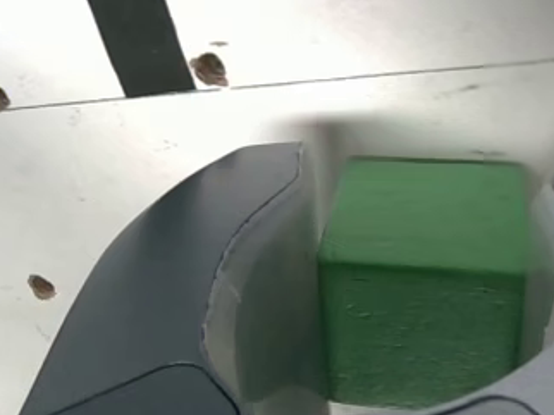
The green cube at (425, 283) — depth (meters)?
About 0.120 m
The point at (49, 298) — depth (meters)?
About 0.223 m
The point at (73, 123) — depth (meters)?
About 0.181 m
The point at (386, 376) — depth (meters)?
About 0.131 m
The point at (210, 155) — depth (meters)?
About 0.175 m
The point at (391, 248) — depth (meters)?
About 0.125 m
